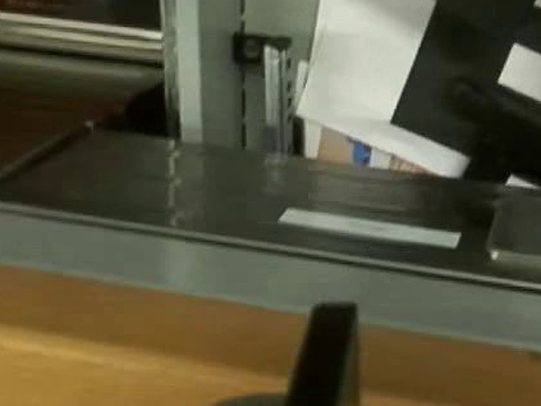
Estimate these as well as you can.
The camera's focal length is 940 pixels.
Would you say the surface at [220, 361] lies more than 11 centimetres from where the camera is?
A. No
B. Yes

B

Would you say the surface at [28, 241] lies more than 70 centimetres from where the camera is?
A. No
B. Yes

A

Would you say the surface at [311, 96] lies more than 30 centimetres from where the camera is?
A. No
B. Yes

B

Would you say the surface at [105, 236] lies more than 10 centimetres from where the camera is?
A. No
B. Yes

B

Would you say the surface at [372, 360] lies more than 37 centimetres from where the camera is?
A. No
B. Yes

A

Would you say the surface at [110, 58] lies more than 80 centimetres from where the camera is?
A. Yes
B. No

B

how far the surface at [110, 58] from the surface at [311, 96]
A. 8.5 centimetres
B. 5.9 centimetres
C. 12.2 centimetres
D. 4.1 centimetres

C

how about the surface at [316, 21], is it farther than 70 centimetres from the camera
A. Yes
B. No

B

